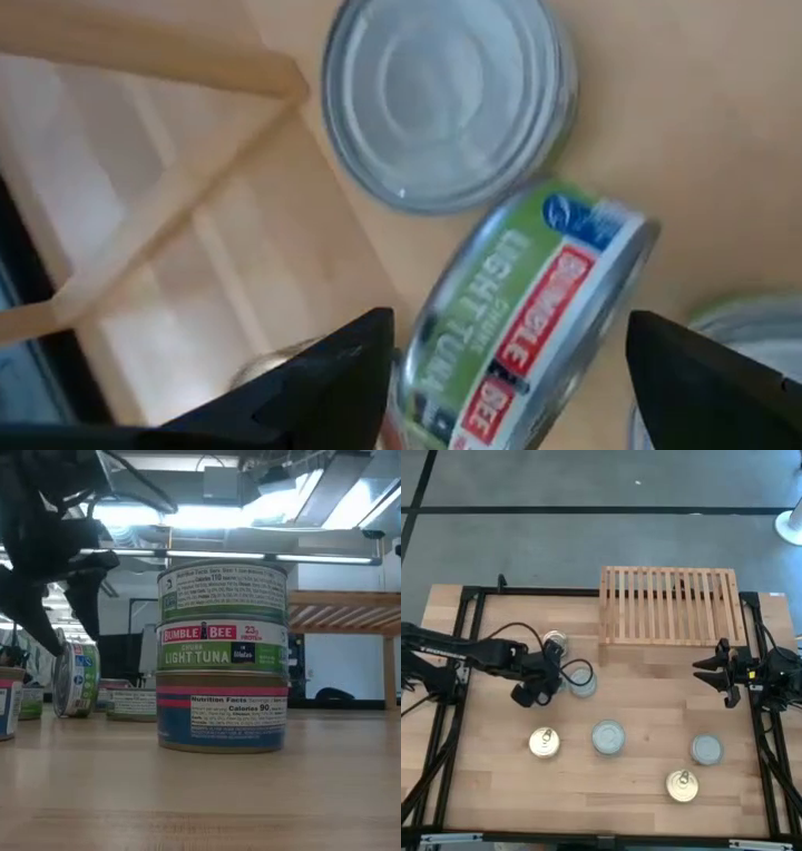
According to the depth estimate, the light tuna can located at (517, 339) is eleven centimetres from the camera.
